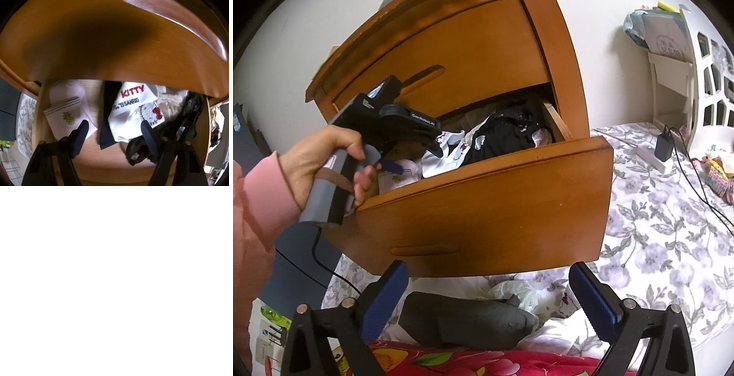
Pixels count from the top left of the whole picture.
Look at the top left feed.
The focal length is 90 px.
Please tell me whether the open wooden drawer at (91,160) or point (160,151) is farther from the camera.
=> The open wooden drawer at (91,160) is deeper.
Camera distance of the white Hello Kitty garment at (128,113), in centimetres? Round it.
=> It's 13 cm away.
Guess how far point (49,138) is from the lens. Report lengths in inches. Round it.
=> Point (49,138) sits about 5 in away.
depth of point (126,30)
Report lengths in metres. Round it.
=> Close to 0.03 m.
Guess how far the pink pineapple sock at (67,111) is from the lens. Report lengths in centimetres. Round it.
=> The pink pineapple sock at (67,111) sits about 13 cm away.
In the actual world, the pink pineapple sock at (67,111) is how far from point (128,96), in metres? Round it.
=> About 0.10 m.
